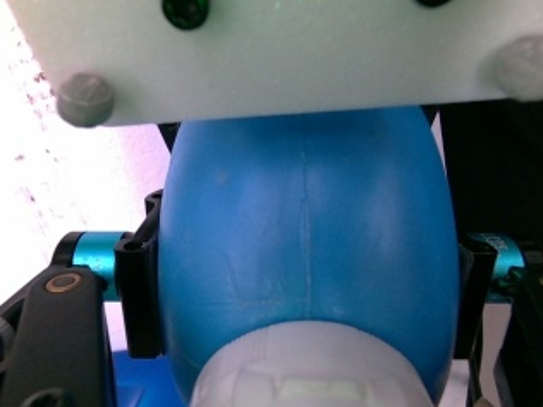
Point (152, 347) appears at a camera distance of 8.4 centimeters.
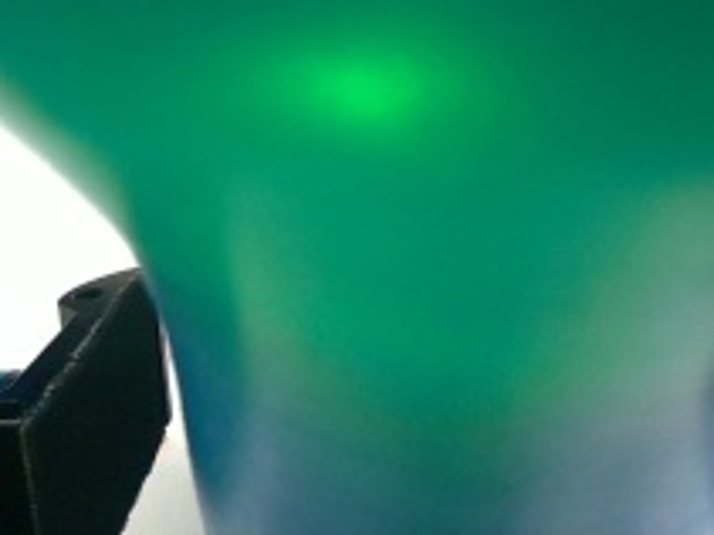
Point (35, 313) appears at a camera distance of 18.6 centimeters.
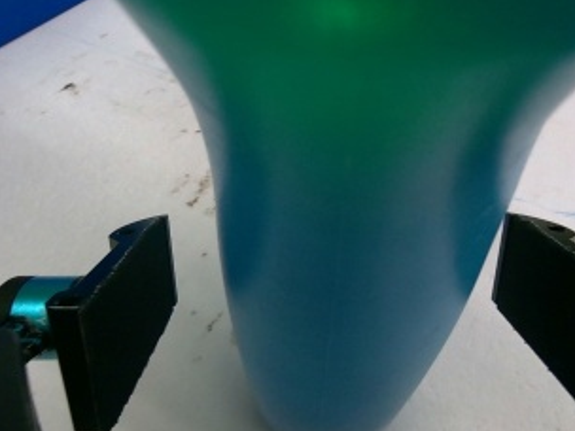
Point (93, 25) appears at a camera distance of 29.5 centimeters.
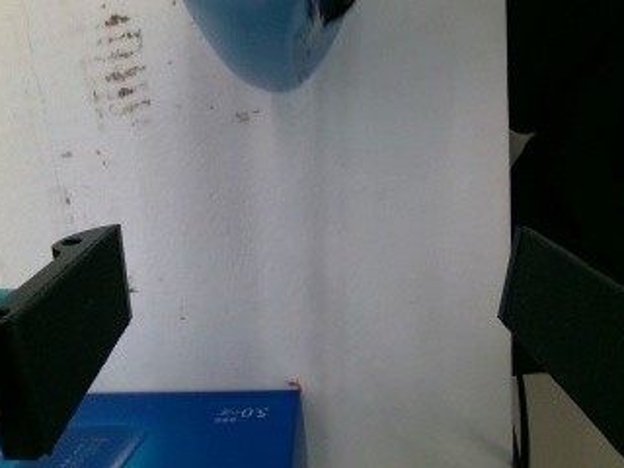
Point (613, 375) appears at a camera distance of 7.5 centimeters.
